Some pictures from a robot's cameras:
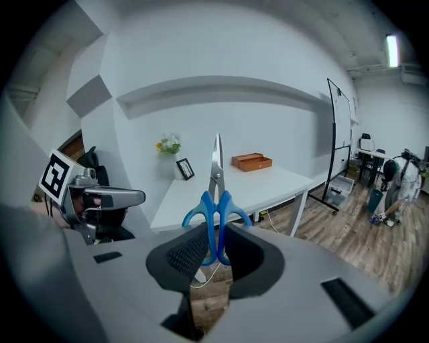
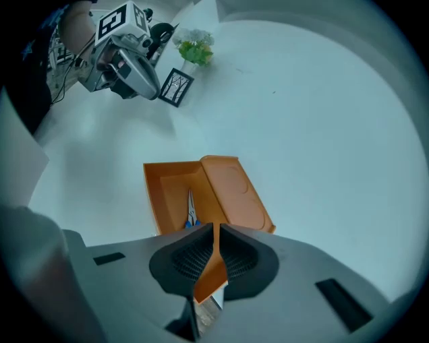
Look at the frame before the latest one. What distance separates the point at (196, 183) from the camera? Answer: The point at (196, 183) sits about 735 millimeters away.
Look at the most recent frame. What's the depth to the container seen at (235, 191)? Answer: Approximately 295 millimeters.
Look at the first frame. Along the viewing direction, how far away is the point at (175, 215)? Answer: 396 millimeters from the camera.
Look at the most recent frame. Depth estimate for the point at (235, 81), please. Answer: That's 351 millimeters.
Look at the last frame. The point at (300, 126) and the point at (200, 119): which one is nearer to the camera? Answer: I'd say the point at (300, 126).
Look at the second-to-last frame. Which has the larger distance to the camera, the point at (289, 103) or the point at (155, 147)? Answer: It's the point at (289, 103).
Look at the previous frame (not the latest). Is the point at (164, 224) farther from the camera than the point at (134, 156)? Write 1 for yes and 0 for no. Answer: 0
